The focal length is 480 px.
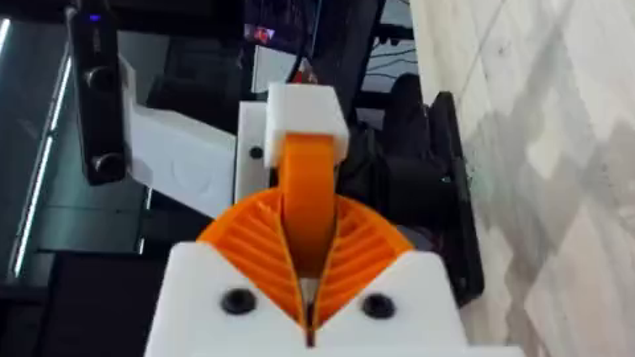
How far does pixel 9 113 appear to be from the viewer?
2.780m

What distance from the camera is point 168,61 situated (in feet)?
10.469

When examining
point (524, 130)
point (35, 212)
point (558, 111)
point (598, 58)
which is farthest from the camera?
point (35, 212)

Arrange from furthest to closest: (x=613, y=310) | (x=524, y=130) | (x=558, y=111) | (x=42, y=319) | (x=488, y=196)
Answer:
1. (x=42, y=319)
2. (x=488, y=196)
3. (x=524, y=130)
4. (x=558, y=111)
5. (x=613, y=310)

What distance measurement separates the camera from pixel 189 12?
2945mm

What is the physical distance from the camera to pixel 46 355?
1619mm

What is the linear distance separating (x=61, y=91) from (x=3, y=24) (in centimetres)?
58.2

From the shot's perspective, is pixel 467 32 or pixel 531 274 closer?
pixel 531 274

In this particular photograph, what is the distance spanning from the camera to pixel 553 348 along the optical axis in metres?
0.294

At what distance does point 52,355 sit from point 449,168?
168.2cm

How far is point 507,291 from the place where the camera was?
349 mm

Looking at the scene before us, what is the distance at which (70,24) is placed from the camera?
0.295 m

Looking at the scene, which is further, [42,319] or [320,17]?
[42,319]

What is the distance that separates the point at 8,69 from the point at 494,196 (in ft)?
10.749

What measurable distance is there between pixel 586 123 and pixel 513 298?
129 mm

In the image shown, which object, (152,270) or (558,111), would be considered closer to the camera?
(558,111)

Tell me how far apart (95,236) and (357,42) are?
2340mm

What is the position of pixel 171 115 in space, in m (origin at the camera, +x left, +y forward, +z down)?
(0.100, 0.325, -0.043)

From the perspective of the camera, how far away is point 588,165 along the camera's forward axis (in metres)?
0.277

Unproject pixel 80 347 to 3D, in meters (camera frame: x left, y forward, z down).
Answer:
(0.820, 1.648, 0.583)

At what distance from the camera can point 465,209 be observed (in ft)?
1.348

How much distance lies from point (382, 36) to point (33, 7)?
9.046 feet

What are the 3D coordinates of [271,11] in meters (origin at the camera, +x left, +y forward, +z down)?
(0.110, 1.150, -0.402)
